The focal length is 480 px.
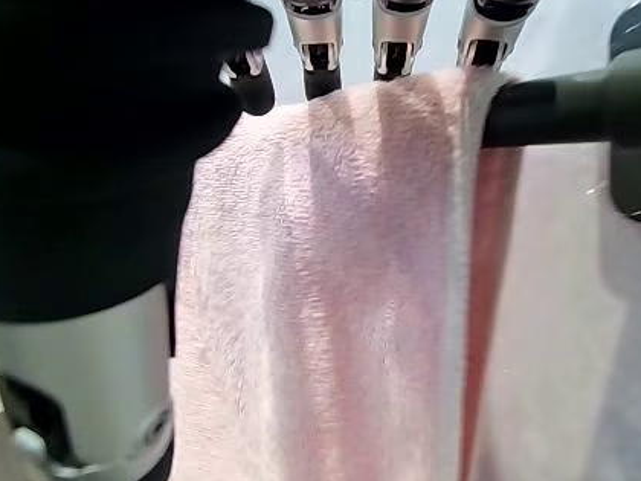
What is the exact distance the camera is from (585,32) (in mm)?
208

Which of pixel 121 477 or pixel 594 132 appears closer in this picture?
pixel 121 477

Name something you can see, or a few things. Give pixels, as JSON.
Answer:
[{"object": "dark rail", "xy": [565, 112]}]

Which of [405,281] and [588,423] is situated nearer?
[405,281]

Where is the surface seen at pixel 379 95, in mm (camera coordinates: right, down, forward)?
(20, -50, 164)

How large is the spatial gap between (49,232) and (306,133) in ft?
0.431

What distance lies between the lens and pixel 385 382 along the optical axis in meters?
0.176

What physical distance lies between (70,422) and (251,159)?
0.131m

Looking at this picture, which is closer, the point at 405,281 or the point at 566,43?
the point at 405,281

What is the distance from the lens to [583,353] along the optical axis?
0.696ft

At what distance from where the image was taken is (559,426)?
22.1 cm

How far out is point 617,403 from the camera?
0.204 meters

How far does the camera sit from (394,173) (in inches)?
6.24

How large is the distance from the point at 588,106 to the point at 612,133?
0.011 m

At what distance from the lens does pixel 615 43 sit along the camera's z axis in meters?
0.186

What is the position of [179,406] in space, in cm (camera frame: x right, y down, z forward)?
(-5.9, 7.0, 21.0)

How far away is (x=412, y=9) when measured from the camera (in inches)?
5.47

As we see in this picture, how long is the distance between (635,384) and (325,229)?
150mm
